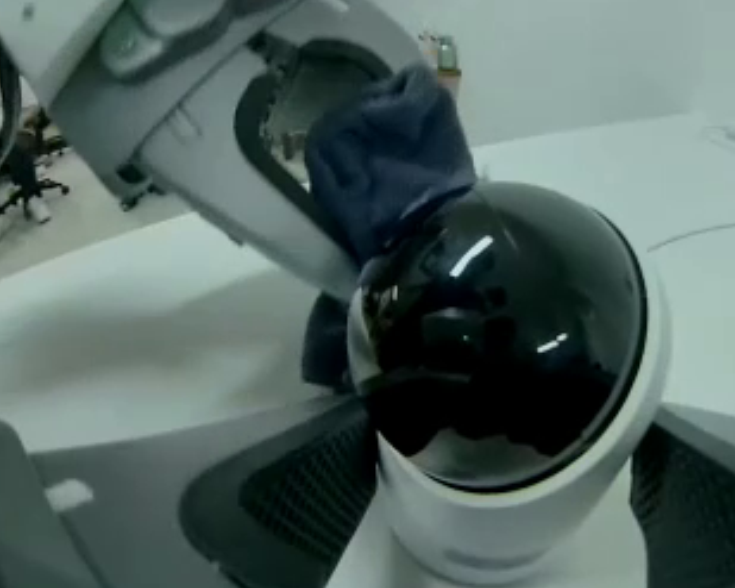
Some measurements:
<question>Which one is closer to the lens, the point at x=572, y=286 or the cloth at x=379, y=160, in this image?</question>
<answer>point at x=572, y=286</answer>
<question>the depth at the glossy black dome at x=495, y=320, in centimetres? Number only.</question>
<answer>5.6</answer>
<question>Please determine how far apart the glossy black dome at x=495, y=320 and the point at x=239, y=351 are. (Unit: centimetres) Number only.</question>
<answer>17.9</answer>
